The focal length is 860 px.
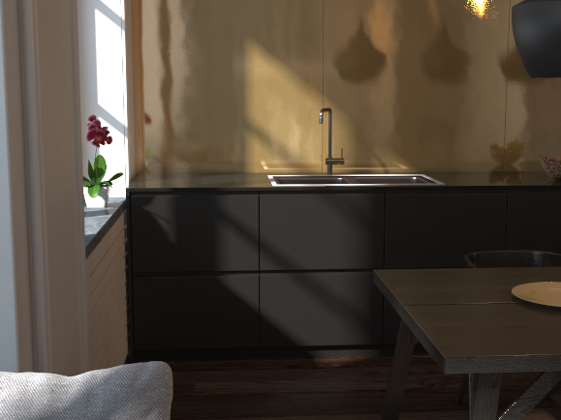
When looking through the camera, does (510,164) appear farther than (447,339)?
Yes

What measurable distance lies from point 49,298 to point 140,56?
2.74 m

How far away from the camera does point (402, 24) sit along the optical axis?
4.84m

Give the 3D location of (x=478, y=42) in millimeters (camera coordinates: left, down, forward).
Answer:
(-1134, -964, 4887)

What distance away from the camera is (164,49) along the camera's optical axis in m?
4.78

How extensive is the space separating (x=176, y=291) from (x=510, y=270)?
1715mm

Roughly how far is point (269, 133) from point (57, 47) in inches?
92.8

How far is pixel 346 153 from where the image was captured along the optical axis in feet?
16.2

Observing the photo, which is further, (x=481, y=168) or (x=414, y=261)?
(x=481, y=168)

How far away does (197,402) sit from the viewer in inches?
149

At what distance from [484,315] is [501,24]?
8.87 ft

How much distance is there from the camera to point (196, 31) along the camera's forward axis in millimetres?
4774

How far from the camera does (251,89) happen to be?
4841mm

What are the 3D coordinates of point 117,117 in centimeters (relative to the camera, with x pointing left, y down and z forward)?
(82, -47, 435)

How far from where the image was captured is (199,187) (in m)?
4.21

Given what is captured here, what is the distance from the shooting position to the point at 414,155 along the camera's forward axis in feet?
16.3

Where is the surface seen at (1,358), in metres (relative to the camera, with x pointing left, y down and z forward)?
(0.67, 0.36, 2.08)

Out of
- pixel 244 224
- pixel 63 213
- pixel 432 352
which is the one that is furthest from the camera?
pixel 244 224

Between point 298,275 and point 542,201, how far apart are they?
4.24 feet

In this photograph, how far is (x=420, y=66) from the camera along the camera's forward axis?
16.0 ft

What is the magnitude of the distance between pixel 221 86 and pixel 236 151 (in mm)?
374

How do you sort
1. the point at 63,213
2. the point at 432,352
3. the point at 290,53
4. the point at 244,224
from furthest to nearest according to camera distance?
the point at 290,53 > the point at 244,224 > the point at 63,213 > the point at 432,352

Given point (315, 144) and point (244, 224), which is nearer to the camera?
point (244, 224)
